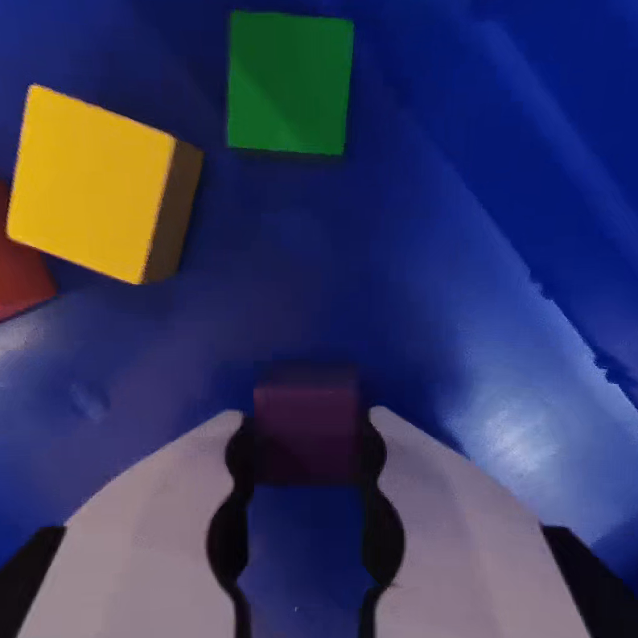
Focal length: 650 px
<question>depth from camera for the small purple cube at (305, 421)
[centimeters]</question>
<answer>12.3</answer>
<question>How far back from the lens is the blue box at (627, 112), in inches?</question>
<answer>2.9</answer>
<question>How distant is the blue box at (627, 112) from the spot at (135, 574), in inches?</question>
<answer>3.1</answer>
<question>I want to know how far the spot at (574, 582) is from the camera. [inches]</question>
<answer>3.1</answer>
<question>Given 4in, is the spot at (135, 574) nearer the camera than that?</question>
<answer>yes</answer>
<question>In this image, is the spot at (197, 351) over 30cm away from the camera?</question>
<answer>no</answer>
